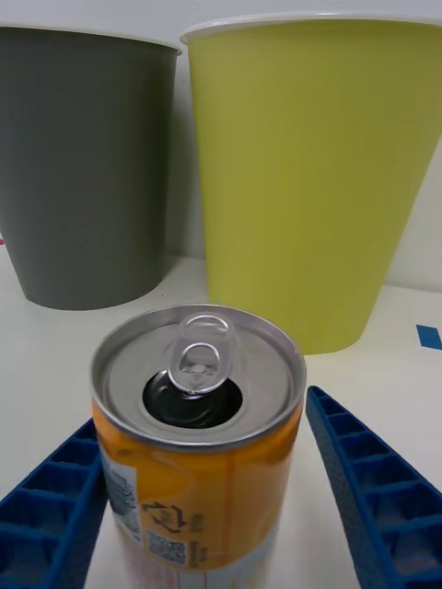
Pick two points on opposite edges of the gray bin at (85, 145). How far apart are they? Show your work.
Actual size ≈ 22.8 cm
Edges: (69, 308), (89, 34)
Size in the image = √((89 − 69)² + (308 − 34)²) = 275 px
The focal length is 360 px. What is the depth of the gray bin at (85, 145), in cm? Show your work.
Depth = focal length × actual size ÷ size in the image = 360 × 22.8 ÷ 275 = 29.8 cm
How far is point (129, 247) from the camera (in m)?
0.35
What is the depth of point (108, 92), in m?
0.27
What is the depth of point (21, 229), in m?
0.32
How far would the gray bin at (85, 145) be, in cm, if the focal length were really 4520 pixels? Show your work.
Depth = focal length × actual size ÷ size in the image = 4520 × 22.8 ÷ 275 = 374.7 cm
